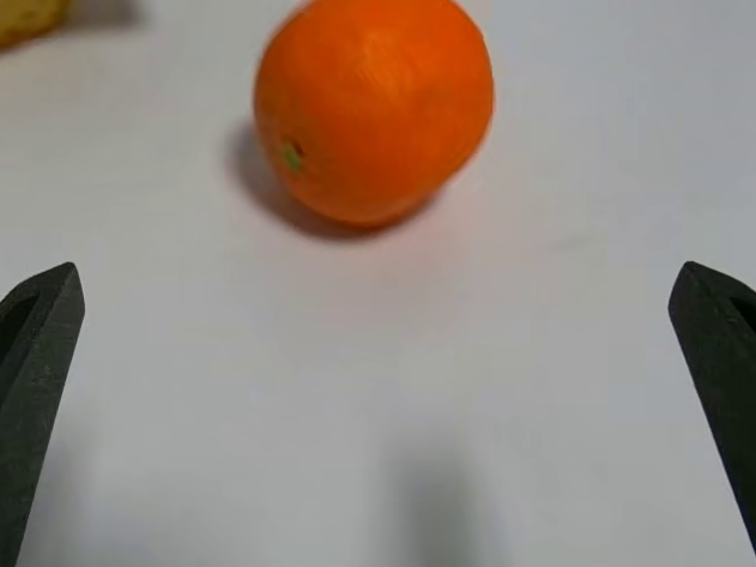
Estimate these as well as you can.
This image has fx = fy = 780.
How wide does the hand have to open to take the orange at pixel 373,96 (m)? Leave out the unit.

0.075

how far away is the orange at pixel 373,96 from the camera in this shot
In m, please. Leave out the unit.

0.218

